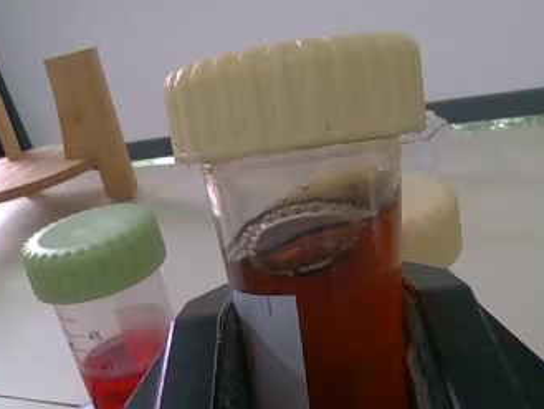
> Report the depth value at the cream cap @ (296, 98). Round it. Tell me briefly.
The distance between the lens and the cream cap @ (296, 98) is 7 cm.
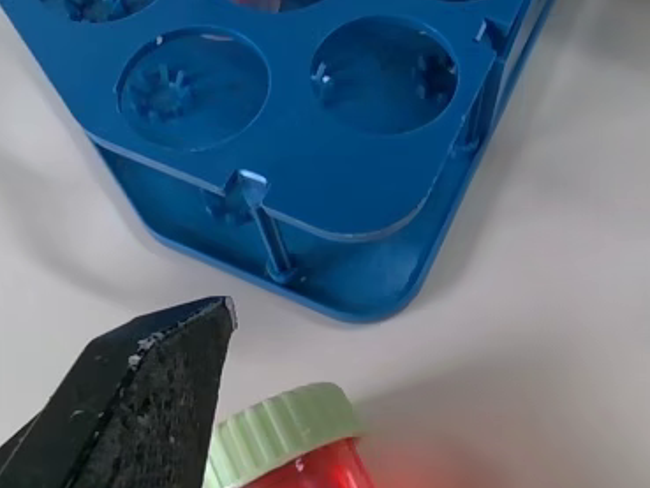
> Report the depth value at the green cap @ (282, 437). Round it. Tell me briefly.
The distance between the lens and the green cap @ (282, 437) is 13 cm.
